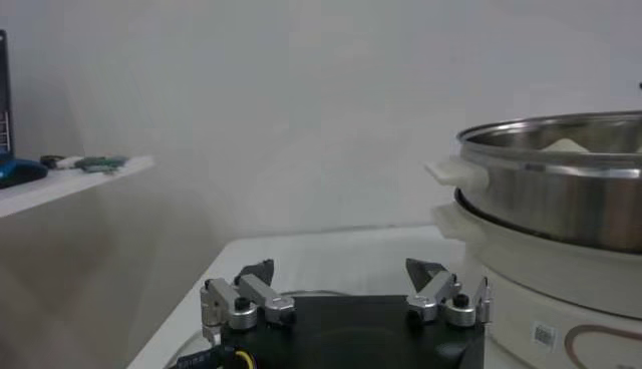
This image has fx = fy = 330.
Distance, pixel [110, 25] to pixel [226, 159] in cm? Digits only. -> 33.0
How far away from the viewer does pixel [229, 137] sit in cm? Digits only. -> 67.0
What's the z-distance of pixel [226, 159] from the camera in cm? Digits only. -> 68.3
